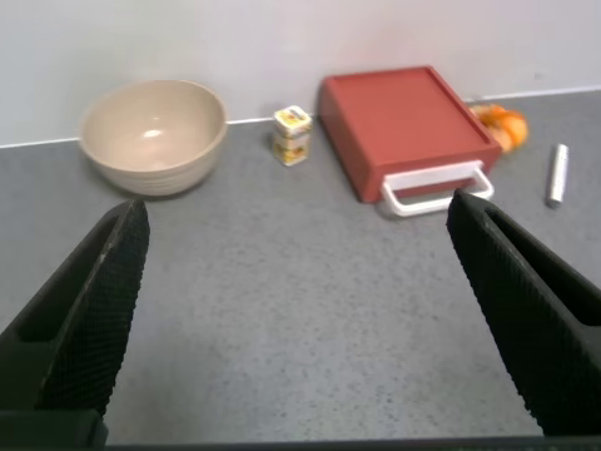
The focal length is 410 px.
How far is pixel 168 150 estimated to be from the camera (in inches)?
24.10

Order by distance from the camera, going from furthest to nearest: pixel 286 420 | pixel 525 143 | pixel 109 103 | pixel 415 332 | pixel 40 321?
1. pixel 525 143
2. pixel 109 103
3. pixel 415 332
4. pixel 286 420
5. pixel 40 321

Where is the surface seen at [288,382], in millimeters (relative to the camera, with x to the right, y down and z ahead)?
(-14, 170, 437)

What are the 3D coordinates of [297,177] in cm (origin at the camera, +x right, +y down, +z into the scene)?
(-0.6, -7.5, 62.8)

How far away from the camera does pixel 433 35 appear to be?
0.670 metres

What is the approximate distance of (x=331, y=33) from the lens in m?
0.621

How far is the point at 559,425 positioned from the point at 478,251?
4.2 cm

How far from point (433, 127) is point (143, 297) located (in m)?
0.472

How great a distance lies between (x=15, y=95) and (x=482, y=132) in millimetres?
692

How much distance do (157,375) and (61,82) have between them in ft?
1.474

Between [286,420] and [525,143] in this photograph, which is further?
[525,143]

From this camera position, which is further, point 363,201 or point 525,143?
point 525,143

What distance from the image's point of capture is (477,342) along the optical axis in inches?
19.21

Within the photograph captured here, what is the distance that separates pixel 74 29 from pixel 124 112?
0.123 meters

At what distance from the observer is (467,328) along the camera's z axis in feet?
1.634

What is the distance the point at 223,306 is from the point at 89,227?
0.227 m

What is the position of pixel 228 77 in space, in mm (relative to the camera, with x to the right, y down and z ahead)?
(-115, -235, 632)

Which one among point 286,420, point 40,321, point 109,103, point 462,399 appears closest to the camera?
point 40,321

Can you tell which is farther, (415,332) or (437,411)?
(415,332)

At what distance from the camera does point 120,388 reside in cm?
41.4

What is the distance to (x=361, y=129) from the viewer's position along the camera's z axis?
1.966 ft

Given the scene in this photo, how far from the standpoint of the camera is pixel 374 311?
0.500 metres

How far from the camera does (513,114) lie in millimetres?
685
